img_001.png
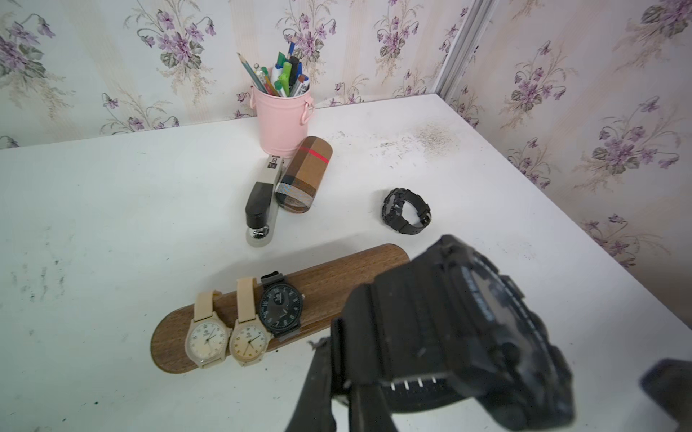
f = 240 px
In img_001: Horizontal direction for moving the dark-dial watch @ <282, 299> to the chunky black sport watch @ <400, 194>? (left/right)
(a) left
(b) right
b
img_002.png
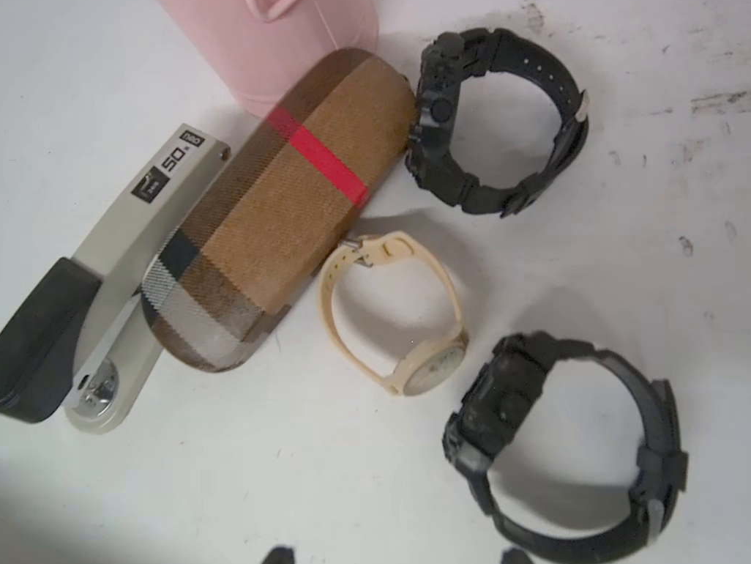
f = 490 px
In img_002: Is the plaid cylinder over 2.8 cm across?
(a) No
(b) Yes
b
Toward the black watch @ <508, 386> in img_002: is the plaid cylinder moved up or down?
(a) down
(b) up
a
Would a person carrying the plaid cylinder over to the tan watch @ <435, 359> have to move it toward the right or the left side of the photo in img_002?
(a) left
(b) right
b
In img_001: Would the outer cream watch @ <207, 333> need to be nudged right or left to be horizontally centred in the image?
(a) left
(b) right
b
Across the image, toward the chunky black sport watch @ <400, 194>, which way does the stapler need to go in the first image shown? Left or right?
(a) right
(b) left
a
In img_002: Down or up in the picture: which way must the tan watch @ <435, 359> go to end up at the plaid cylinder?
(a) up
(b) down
a
